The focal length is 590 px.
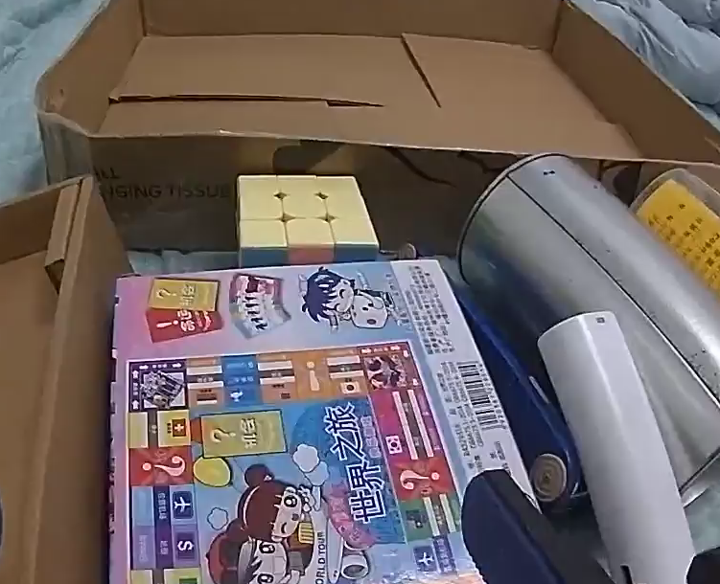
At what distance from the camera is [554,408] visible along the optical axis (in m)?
0.25

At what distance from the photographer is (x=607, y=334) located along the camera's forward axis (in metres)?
0.24

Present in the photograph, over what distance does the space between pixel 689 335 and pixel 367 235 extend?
6.02 inches

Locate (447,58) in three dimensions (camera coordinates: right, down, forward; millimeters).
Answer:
(103, -248, 599)

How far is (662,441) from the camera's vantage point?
220 millimetres

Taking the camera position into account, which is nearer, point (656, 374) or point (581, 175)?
point (656, 374)

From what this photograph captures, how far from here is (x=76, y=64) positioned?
0.37m

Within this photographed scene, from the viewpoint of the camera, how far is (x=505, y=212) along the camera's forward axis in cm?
30.3

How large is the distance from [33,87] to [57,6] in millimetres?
302

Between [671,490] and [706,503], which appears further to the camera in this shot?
[706,503]

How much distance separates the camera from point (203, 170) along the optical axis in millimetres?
295

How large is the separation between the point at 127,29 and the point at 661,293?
0.52 meters

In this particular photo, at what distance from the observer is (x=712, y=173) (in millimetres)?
338

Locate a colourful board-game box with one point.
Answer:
(307,506)

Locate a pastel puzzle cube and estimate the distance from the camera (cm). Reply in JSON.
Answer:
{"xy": [307, 218], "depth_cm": 27.1}

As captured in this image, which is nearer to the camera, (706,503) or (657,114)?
(706,503)

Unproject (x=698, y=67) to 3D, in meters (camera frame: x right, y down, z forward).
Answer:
(0.465, -0.290, 0.651)

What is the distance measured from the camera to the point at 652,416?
8.64 inches

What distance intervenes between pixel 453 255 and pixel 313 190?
4.31 inches
